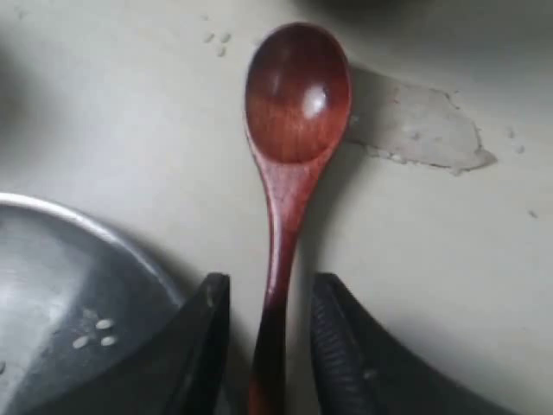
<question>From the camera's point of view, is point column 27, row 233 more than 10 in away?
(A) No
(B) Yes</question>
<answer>(A)</answer>
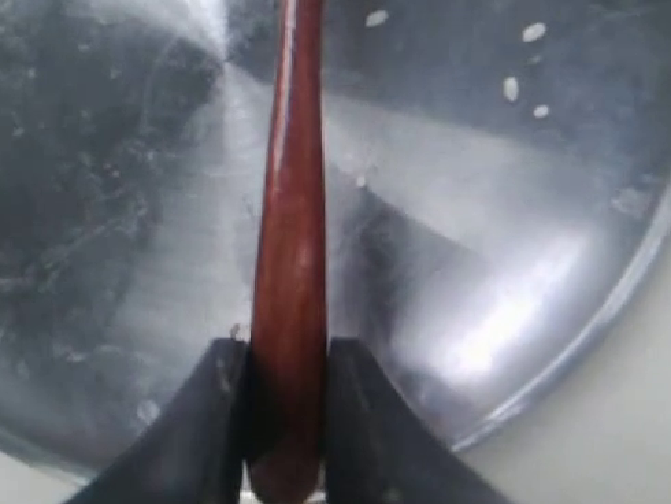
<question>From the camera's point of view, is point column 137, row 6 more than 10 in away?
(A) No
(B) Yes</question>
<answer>(A)</answer>
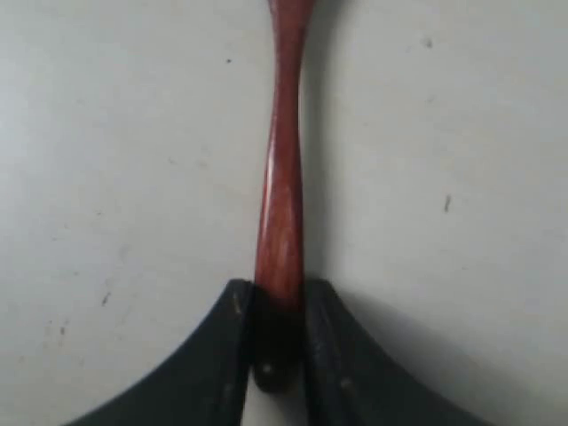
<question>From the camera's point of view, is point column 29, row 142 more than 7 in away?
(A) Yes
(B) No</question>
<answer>(B)</answer>
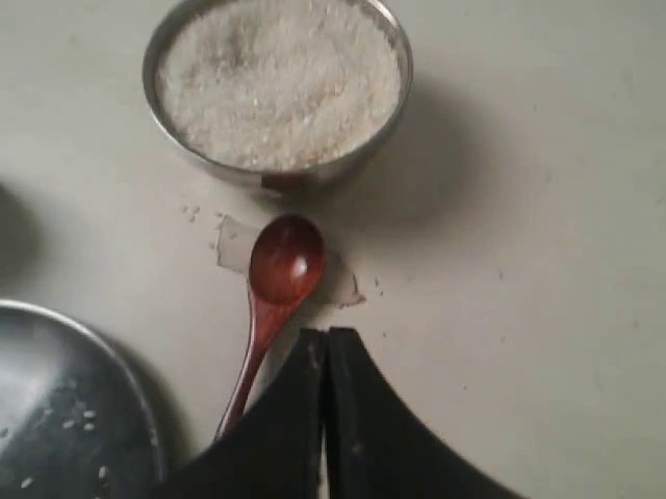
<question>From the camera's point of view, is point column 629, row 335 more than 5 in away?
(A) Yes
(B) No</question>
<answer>(A)</answer>
